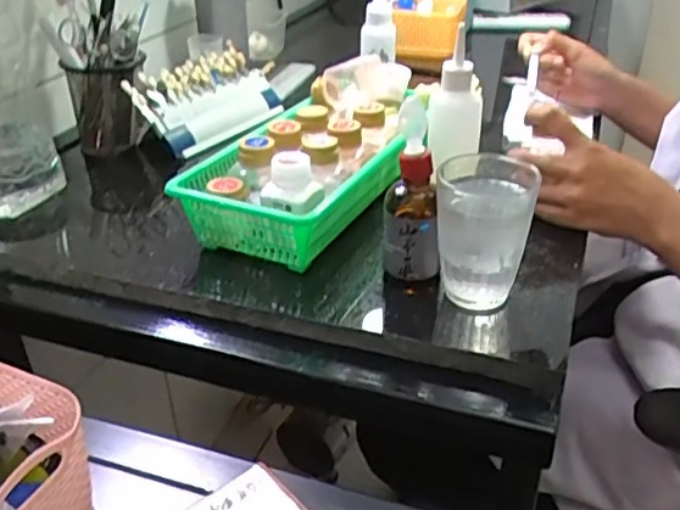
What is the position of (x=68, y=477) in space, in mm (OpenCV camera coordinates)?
(-146, 120, 371)

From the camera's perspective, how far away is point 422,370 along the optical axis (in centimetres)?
45.6

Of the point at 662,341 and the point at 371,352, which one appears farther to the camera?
the point at 662,341

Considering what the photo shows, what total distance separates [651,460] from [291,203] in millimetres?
454

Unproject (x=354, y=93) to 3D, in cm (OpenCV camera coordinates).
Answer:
(1.3, -15.2, 64.0)

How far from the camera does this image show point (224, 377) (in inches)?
18.93

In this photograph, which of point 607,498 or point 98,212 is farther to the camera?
point 98,212

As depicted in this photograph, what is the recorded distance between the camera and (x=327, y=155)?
1.752 ft

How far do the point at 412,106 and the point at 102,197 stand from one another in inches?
16.75

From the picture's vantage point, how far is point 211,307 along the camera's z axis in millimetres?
498

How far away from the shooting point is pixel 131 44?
69.2 cm

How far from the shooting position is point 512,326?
0.461 metres

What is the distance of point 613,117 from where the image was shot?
796 millimetres

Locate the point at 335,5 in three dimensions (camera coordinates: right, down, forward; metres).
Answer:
(-0.009, -0.523, 1.431)

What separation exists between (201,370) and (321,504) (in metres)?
0.130

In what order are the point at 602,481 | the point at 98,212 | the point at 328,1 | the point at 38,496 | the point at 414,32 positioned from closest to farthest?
the point at 38,496 < the point at 602,481 < the point at 98,212 < the point at 414,32 < the point at 328,1

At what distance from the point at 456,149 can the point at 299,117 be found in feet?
0.483

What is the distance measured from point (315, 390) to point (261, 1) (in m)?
0.903

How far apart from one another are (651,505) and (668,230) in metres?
0.314

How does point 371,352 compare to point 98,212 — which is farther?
point 98,212

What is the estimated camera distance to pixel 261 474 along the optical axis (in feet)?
1.379

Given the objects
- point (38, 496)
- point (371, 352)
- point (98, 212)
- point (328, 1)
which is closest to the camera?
point (38, 496)

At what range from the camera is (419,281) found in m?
0.494
